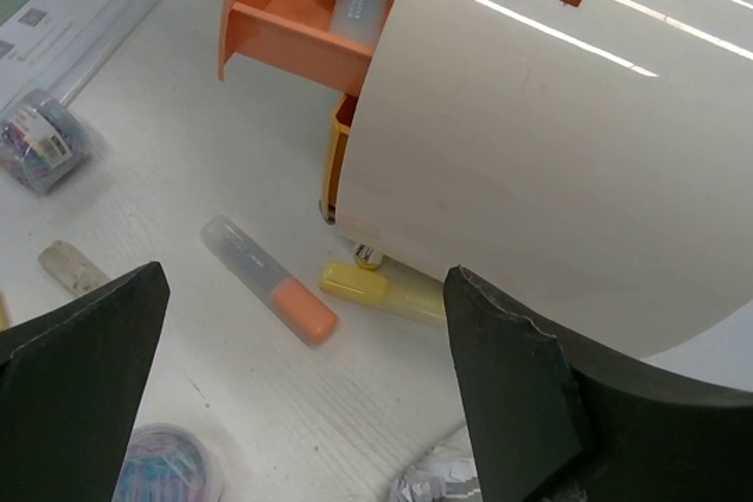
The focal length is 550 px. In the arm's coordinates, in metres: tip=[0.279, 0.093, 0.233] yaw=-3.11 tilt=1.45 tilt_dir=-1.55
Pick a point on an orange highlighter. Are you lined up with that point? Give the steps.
Orange highlighter: pixel (281, 294)
Where the gripper would land if lowered vertically: (297, 436)
Gap right in the image ≈ -0.013 m
Gap up in the image ≈ 0.087 m
Image right, in the arm's axes = (cos(yaw), sin(yaw)) = (cos(-3.11), sin(-3.11)) = (-1.000, -0.032)
Image up, in the arm's axes = (-sin(yaw), cos(yaw)) = (0.032, -1.000)
Move = gap right × image right + gap up × image up = -0.013 × (-1.000, -0.032) + 0.087 × (0.032, -1.000) = (0.016, -0.087) m
Target = tip + move = (0.279, 0.093) + (0.016, -0.087) = (0.295, 0.006) m
Length of the move = √(0.016² + (-0.087)²) = 0.088 m
Lined up (within 0.02 m)? 0.088 ≥ 0.02, so no
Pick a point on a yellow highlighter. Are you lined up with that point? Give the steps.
Yellow highlighter: pixel (418, 302)
Where the gripper would land if lowered vertically: (297, 436)
Gap right in the image ≈ 0.079 m
Gap up in the image ≈ 0.085 m
Image right, in the arm's axes = (cos(yaw), sin(yaw)) = (cos(-3.11), sin(-3.11)) = (-1.000, -0.032)
Image up, in the arm's axes = (-sin(yaw), cos(yaw)) = (0.032, -1.000)
Move = gap right × image right + gap up × image up = 0.079 × (-1.000, -0.032) + 0.085 × (0.032, -1.000) = (-0.076, -0.088) m
Target = tip + move = (0.279, 0.093) + (-0.076, -0.088) = (0.203, 0.005) m
Length of the move = √((-0.076)² + (-0.088)²) = 0.116 m
Lined up (within 0.02 m)? 0.116 ≥ 0.02, so no
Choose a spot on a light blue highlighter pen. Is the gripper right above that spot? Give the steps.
Light blue highlighter pen: pixel (359, 10)
Where the gripper would land if lowered vertically: (297, 436)
Gap right in the image ≈ 0.020 m
Gap up in the image ≈ 0.141 m
Image right, in the arm's axes = (cos(yaw), sin(yaw)) = (cos(-3.11), sin(-3.11)) = (-1.000, -0.032)
Image up, in the arm's axes = (-sin(yaw), cos(yaw)) = (0.032, -1.000)
Move = gap right × image right + gap up × image up = 0.020 × (-1.000, -0.032) + 0.141 × (0.032, -1.000) = (-0.015, -0.142) m
Target = tip + move = (0.279, 0.093) + (-0.015, -0.142) = (0.264, -0.049) m
Length of the move = √((-0.015)² + (-0.142)²) = 0.143 m
Lined up (within 0.02 m)? 0.143 ≥ 0.02, so no
